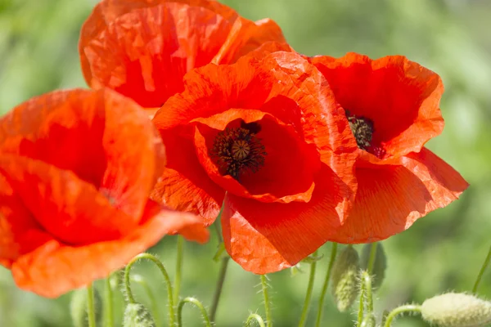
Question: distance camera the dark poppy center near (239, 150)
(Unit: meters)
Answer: Approximately 0.431 m.

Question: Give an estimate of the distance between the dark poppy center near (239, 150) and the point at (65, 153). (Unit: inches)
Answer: Approximately 3.0 in.

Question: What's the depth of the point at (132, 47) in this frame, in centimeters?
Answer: Approximately 42.9 cm.

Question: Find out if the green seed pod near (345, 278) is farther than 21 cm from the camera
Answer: Yes.

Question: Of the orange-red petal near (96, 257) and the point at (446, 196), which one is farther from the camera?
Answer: The point at (446, 196).

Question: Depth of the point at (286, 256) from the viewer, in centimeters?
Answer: Approximately 39.1 cm.

